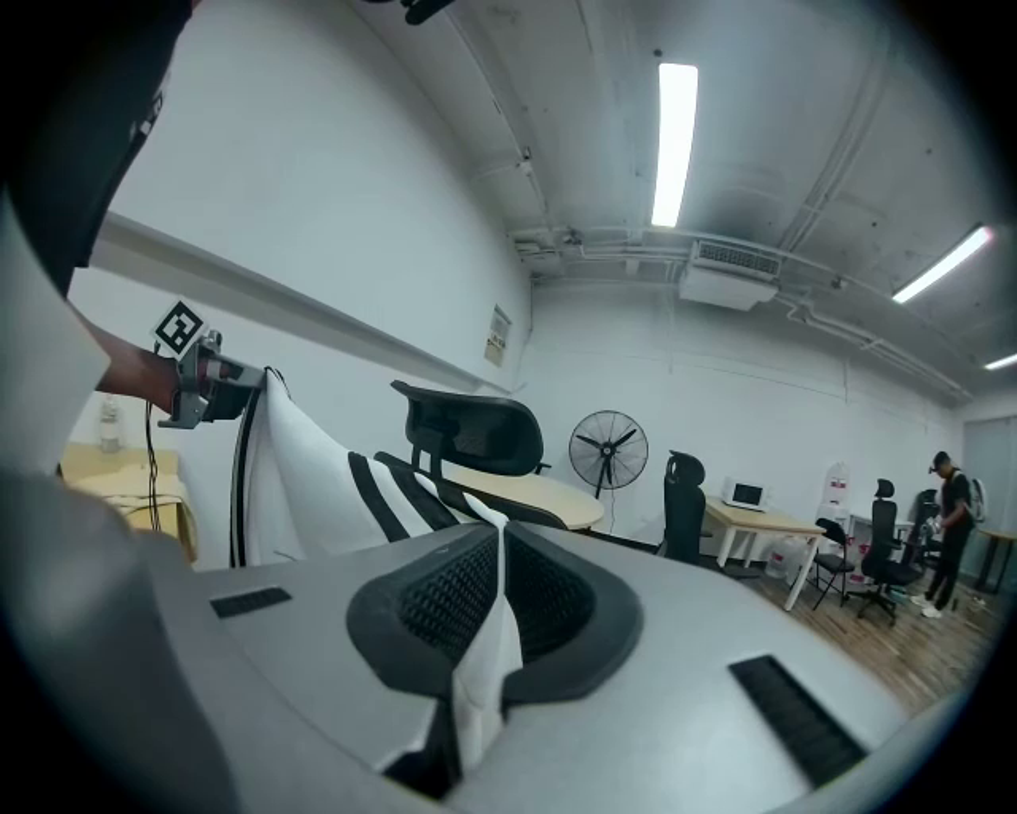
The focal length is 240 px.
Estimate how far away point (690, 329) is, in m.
2.381
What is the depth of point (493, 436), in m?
0.444
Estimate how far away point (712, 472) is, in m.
2.114
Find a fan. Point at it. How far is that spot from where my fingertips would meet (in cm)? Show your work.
Where the fingertips would meet: pixel (493, 519), depth ≈ 10.7 cm
Fan: pixel (607, 449), depth ≈ 227.4 cm
Forward = object depth - fingertip depth = 227.4 - 10.7 = 216.7 cm
Right of the fingertips ≈ 99.0 cm
Down from the fingertips ≈ 37.8 cm
Distance = √(forward² + right² + down²) = √(216.7² + 99.0² + 37.8²) = 241.2 cm
